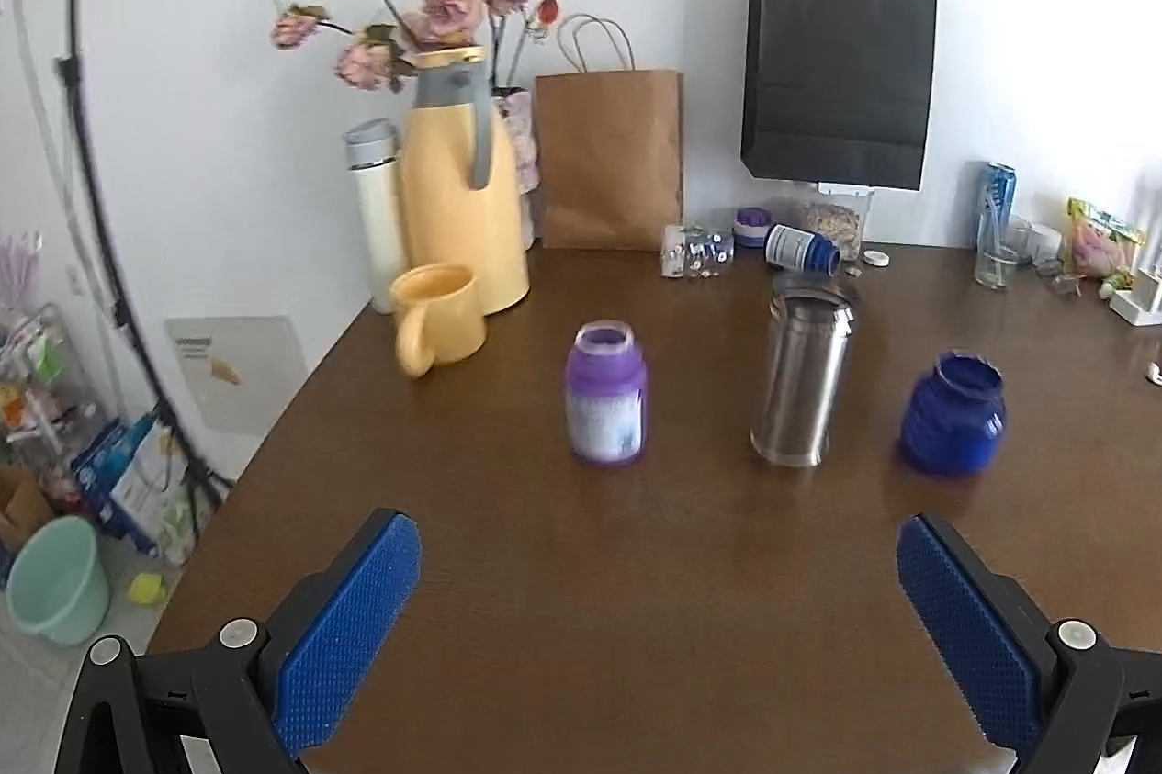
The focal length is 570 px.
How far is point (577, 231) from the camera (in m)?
0.82
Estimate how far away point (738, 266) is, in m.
0.78
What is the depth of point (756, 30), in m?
0.65
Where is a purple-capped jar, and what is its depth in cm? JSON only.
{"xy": [606, 367], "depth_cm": 39.4}
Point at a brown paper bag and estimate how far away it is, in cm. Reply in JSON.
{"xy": [606, 127], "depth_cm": 74.7}
